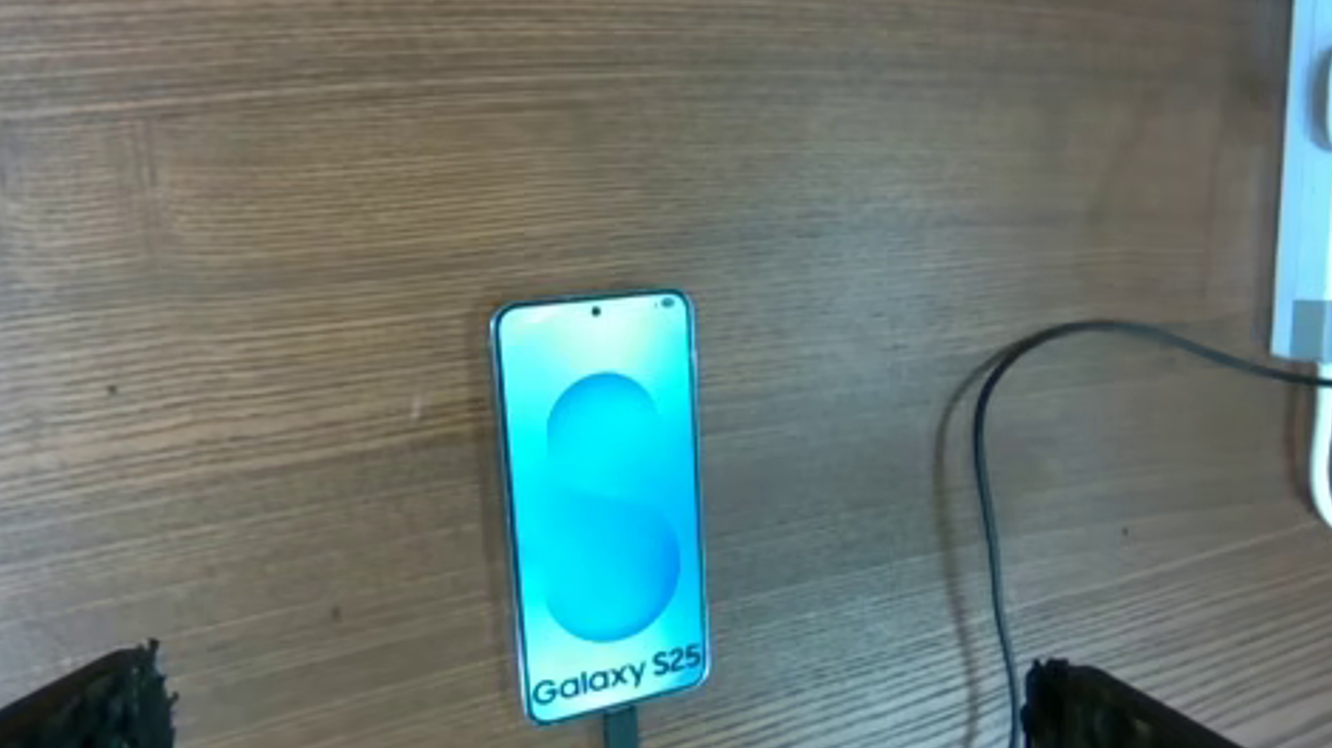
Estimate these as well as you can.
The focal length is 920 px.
the phone at column 593, row 352 - width = 68 mm
